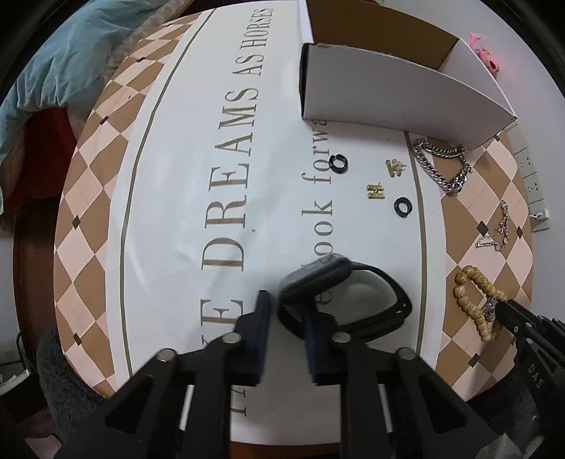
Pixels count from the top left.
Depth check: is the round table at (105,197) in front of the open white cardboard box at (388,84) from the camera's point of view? no
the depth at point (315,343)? 8.1 centimetres
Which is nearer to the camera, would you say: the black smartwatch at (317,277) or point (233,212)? the black smartwatch at (317,277)
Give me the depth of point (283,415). 11.8 centimetres
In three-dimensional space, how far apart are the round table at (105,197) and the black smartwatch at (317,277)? 18.9 centimetres
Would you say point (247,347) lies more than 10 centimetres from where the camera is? no
